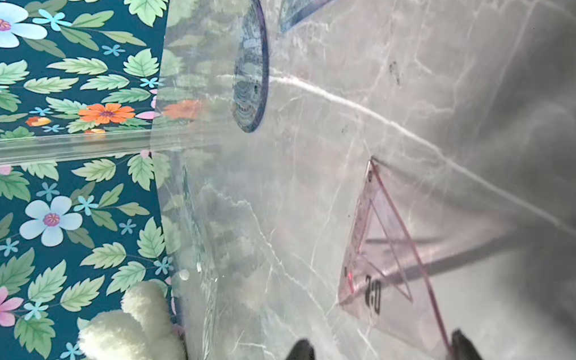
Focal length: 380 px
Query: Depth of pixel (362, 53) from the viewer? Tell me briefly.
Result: The estimated depth of pixel (362, 53) from the camera is 14.5 cm.
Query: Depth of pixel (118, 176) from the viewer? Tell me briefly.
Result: The estimated depth of pixel (118, 176) from the camera is 91.5 cm.
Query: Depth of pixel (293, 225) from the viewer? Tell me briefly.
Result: The estimated depth of pixel (293, 225) from the camera is 23.3 cm.
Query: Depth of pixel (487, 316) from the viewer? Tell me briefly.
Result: The estimated depth of pixel (487, 316) from the camera is 10.6 cm.
